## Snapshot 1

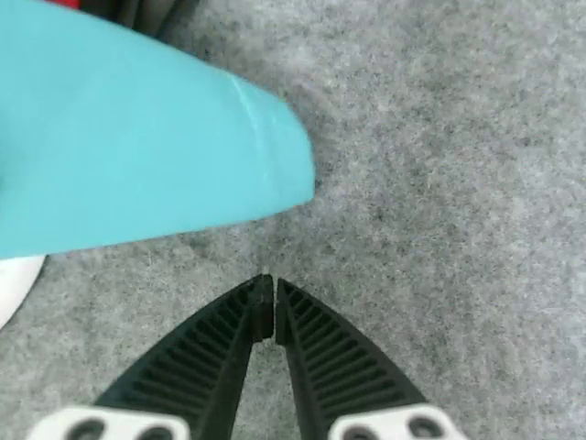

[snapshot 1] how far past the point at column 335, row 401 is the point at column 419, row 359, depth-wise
Roughly 55 millimeters

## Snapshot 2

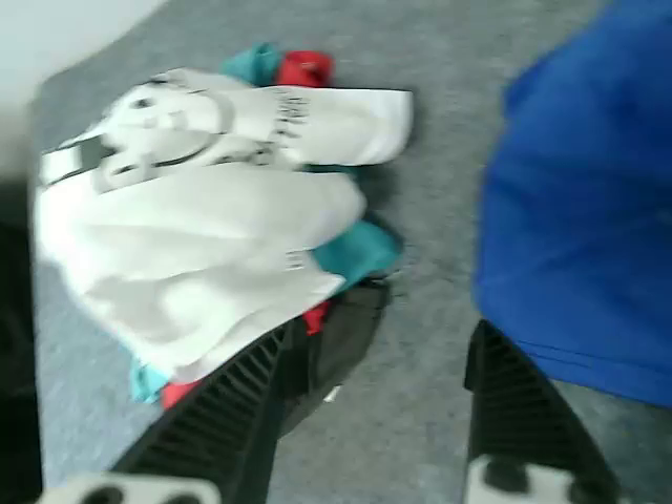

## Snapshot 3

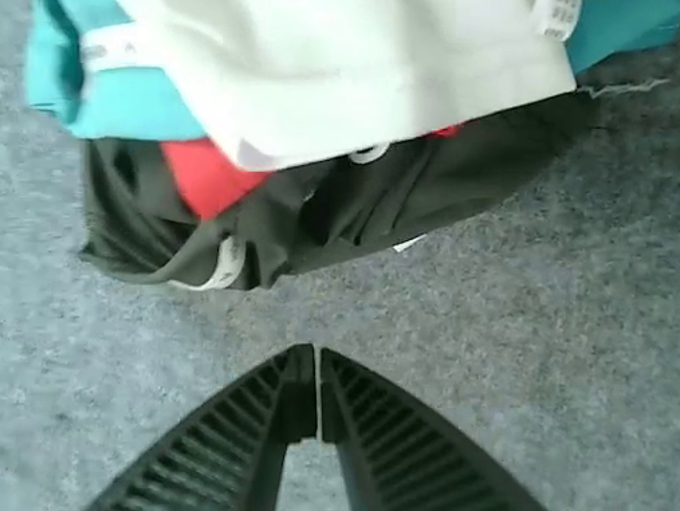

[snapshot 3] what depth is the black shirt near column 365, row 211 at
Roughly 211 millimeters

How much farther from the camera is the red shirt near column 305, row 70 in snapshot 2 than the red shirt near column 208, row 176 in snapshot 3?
202 millimeters

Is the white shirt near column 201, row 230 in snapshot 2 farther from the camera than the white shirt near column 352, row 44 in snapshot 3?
Yes

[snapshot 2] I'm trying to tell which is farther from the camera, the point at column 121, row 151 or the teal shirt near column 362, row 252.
The teal shirt near column 362, row 252

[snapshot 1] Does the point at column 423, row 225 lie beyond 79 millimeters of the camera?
Yes

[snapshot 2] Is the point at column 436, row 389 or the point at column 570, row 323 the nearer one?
The point at column 570, row 323

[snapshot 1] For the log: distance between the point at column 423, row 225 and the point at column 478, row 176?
Roughly 26 millimeters

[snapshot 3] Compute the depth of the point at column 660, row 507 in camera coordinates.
Roughly 212 millimeters

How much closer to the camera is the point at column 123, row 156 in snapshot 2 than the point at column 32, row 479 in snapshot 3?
75 millimeters

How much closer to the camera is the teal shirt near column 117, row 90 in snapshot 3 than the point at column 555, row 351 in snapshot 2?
90 millimeters

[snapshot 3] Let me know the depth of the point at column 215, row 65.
Roughly 117 millimeters

